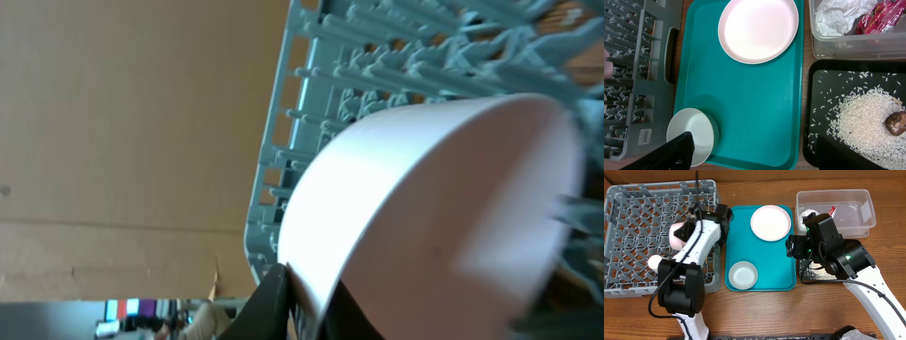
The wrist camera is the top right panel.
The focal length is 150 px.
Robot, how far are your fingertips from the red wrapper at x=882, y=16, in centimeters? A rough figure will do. 33 cm
